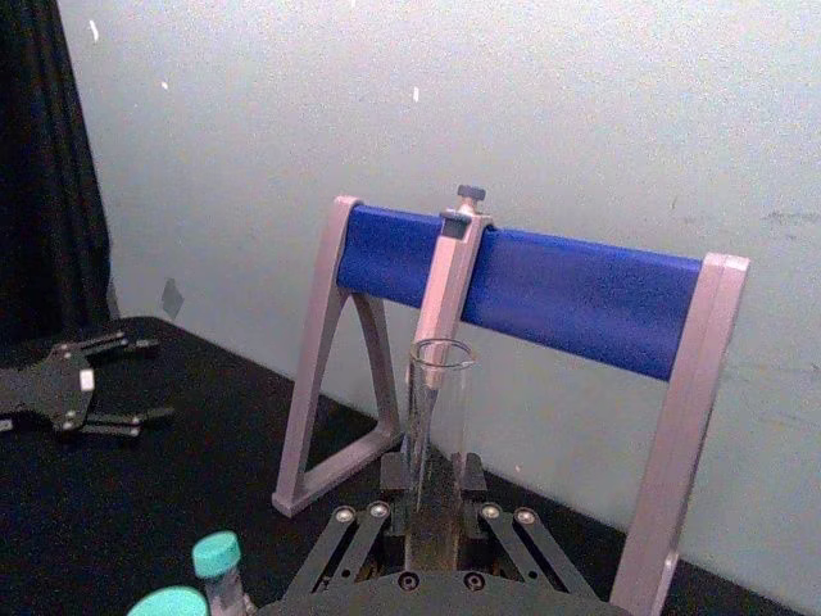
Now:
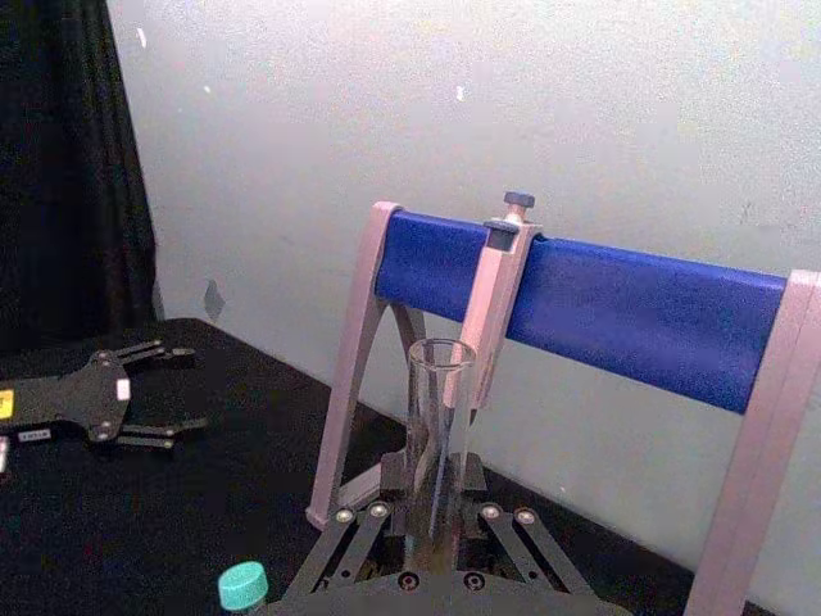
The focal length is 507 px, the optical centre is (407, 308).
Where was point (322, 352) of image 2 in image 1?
[284, 345]
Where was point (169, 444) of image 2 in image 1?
[136, 432]
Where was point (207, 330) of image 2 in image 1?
[165, 327]
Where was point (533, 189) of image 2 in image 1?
[484, 184]
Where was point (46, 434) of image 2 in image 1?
[8, 425]
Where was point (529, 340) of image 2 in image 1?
[481, 322]
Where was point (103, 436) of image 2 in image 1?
[67, 426]
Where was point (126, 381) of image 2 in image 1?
[89, 372]
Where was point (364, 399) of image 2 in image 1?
[326, 390]
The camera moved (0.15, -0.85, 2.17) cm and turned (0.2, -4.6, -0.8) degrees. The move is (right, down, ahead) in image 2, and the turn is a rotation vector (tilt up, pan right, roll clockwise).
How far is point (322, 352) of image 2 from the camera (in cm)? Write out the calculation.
Same point in image 1: (284, 345)
Lens distortion: small
Without the rotation = (284, 345) rotated by (-0.2, 4.6, 0.8) degrees = (326, 345)
Disparity in y = 345 - 352 = -7 px, too small to triangulate
Estimated depth: about 68.4 cm
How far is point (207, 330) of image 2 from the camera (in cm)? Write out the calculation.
Same point in image 1: (165, 327)
Lens distortion: small
Without the rotation = (165, 327) rotated by (-0.2, 4.6, 0.8) degrees = (213, 325)
Disparity in x = 213 - 207 = 6 px, too small to triangulate
Estimated depth: about 84.4 cm
